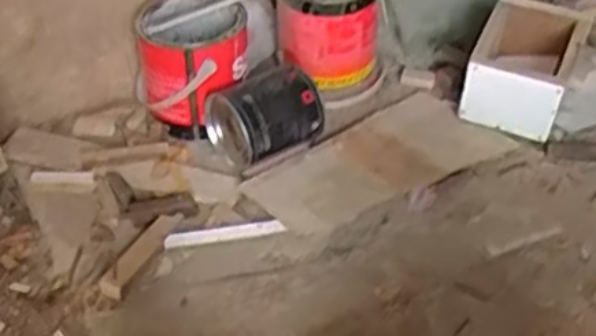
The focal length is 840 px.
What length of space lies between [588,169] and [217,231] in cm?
48.9

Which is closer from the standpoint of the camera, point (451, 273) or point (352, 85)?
point (451, 273)

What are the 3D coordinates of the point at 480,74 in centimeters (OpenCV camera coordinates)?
(23.9, -12.3, 113.4)

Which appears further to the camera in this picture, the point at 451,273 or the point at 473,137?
the point at 473,137

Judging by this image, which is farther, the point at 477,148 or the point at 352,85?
the point at 352,85

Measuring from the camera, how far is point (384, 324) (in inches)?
36.43

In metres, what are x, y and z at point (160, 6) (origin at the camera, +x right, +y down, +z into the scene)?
(-0.194, -0.229, 1.178)

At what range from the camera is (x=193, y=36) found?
46.20 inches

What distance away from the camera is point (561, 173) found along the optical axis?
112.2 cm

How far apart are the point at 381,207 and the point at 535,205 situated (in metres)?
0.191

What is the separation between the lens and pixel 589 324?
0.936 metres

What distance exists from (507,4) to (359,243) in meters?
0.419

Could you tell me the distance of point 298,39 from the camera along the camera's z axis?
4.085ft

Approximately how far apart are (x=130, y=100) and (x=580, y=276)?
67.1 centimetres

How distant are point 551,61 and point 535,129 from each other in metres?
0.108

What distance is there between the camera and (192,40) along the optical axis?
1172 mm

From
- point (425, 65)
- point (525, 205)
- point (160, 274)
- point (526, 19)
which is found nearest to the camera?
point (160, 274)

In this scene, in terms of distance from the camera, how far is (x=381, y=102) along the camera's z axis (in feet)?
4.064

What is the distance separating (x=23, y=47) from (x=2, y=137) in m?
0.135

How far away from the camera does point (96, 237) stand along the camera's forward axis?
1029 mm

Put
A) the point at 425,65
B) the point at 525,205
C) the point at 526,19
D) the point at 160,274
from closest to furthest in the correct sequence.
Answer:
1. the point at 160,274
2. the point at 525,205
3. the point at 526,19
4. the point at 425,65

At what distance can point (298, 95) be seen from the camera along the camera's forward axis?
1.130 metres

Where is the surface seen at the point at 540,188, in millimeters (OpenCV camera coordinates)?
(306, 26, 1100)
